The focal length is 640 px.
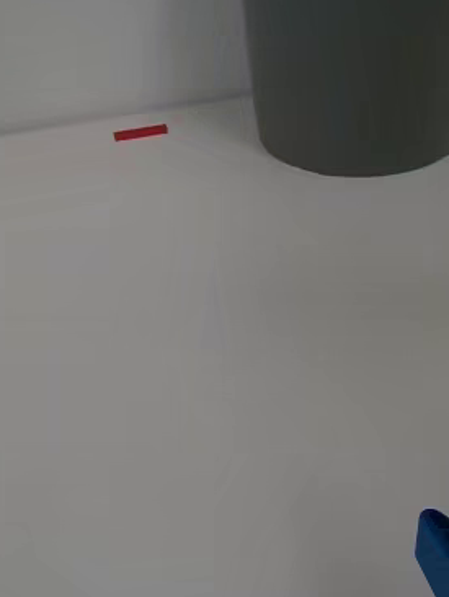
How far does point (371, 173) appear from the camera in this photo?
47.3 cm

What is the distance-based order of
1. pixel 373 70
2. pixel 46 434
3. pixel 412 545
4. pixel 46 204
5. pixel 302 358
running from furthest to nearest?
1. pixel 46 204
2. pixel 373 70
3. pixel 302 358
4. pixel 46 434
5. pixel 412 545

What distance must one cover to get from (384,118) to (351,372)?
0.672 ft

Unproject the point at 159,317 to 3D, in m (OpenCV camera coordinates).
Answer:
(-0.037, 0.011, 0.365)

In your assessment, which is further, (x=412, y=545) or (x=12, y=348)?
(x=12, y=348)

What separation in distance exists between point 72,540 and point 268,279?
19.7cm

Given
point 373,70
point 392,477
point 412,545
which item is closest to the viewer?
point 412,545

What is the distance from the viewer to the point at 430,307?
0.356 m

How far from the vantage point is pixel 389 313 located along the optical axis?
0.355 m

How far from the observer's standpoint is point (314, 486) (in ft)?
0.861

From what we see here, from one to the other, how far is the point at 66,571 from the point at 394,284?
238 mm

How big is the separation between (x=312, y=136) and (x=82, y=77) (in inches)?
8.78

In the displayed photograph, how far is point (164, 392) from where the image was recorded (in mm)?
315

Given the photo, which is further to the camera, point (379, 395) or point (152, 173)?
point (152, 173)

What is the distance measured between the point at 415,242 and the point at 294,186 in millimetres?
104

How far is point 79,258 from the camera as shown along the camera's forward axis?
0.419m

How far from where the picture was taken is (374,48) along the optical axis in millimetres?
413

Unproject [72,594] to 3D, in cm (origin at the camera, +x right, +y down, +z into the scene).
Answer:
(-5.7, 11.1, 22.8)

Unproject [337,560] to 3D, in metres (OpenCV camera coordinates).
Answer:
(0.042, 0.098, 0.234)

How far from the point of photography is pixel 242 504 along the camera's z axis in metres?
0.257

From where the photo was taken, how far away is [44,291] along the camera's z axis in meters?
0.394

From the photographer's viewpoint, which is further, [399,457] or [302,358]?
[302,358]

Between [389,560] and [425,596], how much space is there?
1.7cm
